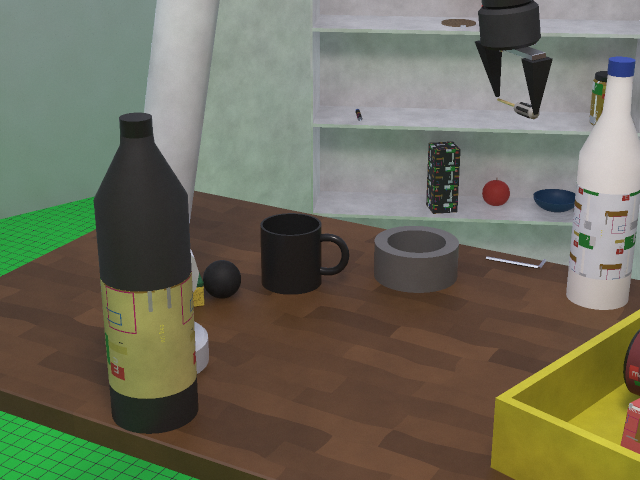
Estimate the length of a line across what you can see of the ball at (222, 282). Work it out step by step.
True span ≈ 4.6 cm
Edge pixels: (222, 260), (222, 297)
Span in pixels = 297 − 260 = 37 px
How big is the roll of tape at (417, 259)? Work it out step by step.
True span ≈ 10.5 cm
Edge pixels: (374, 259), (457, 259)
Span in pixels = 457 − 374 = 83 px
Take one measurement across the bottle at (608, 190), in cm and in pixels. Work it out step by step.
True span ≈ 30.6 cm
Edge pixels: (597, 309), (621, 57)
Span in pixels = √((621 − 597)² + (309 − 57)²) = 253 px
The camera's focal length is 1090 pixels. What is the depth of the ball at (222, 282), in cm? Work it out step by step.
Depth = focal length × true span ÷ span in pixels = 1090 × 4.6 ÷ 37 = 135.5 cm
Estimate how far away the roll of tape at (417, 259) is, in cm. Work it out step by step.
Depth = focal length × true span ÷ span in pixels = 1090 × 10.5 ÷ 83 = 137.9 cm
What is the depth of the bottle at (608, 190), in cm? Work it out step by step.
Depth = focal length × true span ÷ span in pixels = 1090 × 30.6 ÷ 253 = 131.8 cm
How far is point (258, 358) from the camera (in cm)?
122.2
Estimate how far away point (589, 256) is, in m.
1.316
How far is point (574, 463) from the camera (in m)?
0.952
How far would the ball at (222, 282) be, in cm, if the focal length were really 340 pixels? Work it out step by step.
Depth = focal length × true span ÷ span in pixels = 340 × 4.6 ÷ 37 = 42.3 cm
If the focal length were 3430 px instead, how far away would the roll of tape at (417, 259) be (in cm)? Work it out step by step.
Depth = focal length × true span ÷ span in pixels = 3430 × 10.5 ÷ 83 = 433.9 cm
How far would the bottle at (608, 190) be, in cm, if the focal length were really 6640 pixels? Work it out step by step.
Depth = focal length × true span ÷ span in pixels = 6640 × 30.6 ÷ 253 = 803.1 cm
